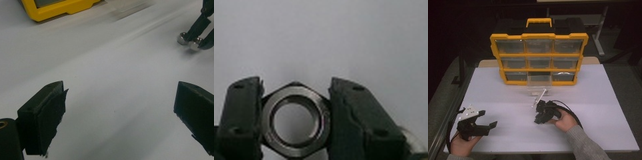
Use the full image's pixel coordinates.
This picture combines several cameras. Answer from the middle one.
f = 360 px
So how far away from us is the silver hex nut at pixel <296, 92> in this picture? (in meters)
0.097 meters.
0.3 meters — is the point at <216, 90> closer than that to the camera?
Yes.
